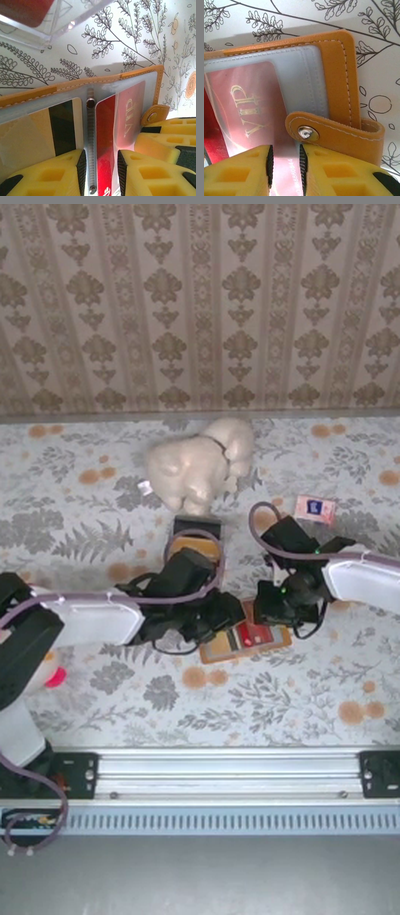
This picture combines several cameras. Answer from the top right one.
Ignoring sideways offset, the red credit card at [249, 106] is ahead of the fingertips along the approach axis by 0.7 cm.
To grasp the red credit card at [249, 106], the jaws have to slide left.
